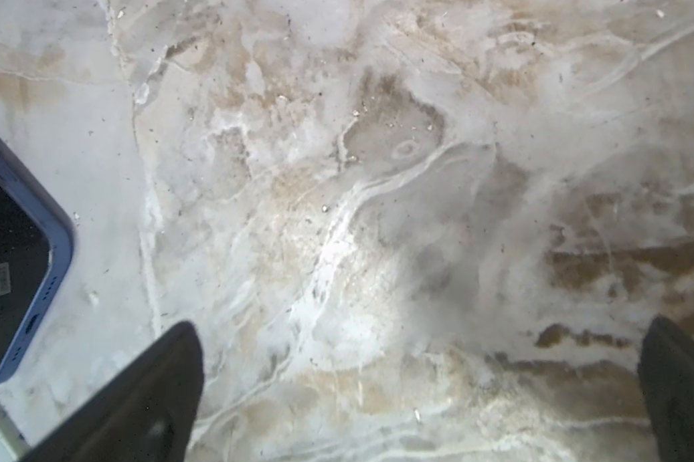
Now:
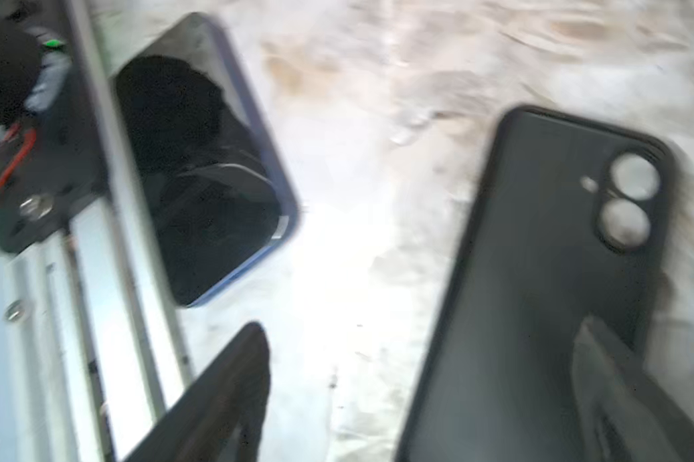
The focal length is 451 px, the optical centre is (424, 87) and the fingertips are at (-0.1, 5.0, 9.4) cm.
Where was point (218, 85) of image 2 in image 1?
out of view
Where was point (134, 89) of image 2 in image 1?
out of view
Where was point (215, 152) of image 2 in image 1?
out of view
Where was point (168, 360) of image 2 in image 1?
[1, 446]
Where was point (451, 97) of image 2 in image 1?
[179, 24]
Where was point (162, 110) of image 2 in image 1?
out of view
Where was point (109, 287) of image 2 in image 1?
out of view
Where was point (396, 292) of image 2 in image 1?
[189, 261]
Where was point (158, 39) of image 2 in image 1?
out of view
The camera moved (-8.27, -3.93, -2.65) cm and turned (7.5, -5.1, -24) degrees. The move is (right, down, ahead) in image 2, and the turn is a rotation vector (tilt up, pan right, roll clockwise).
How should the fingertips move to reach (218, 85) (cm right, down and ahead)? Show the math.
Same point in image 1: out of view, so can't triangulate
Depth ≈ 25.2 cm
Right of the camera = (x − centre x) × depth / focal length = (218 − 424) × 25.2 / 451 = -11.5 cm
Down from the camera = (y − centre y) × depth / focal length = (85 − 87) × 25.2 / 451 = -0.1 cm
Offset = (right, down, depth) − fingertips = (-11.5, -0.1, 25.2) − (-0.1, 5.0, 9.4) = (-11.4, -5.1, 15.8) cm
Would closing now pinch that exact spot? no
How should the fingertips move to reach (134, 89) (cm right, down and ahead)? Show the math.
Same point in image 1: out of view, so can't triangulate
Depth ≈ 26.9 cm
Right of the camera = (x − centre x) × depth / focal length = (134 − 424) × 26.9 / 451 = -17.3 cm
Down from the camera = (y − centre y) × depth / focal length = (89 − 87) × 26.9 / 451 = 0.1 cm
Offset = (right, down, depth) − fingertips = (-17.3, 0.1, 26.9) − (-0.1, 5.0, 9.4) = (-17.2, -4.9, 17.5) cm
Would closing now pinch that exact spot? no
